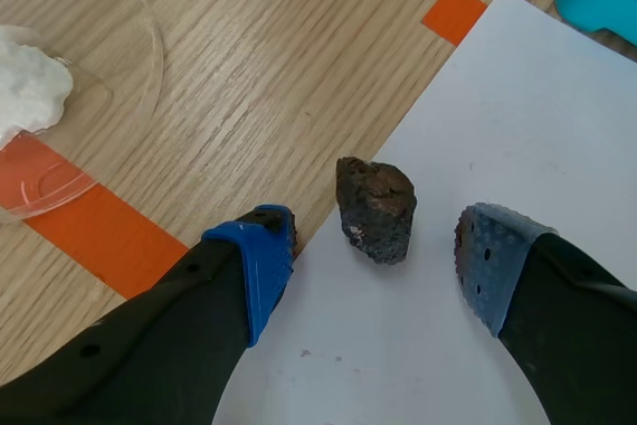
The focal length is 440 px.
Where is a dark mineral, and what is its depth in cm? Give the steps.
Position in the image: (373, 192)
Endpoints: (376, 163), (376, 262)
Span in pixels = 262 - 163 = 99 px
Actual span: about 2.5 cm
Distance = focal length * actual span / span in pixels = 440 * 2.5 / 99 = 11.1 cm
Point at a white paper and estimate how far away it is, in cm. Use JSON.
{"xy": [540, 123], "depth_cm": 13.0}
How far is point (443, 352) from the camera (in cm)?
11.5
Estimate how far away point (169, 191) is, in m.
0.122
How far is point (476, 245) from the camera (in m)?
0.117
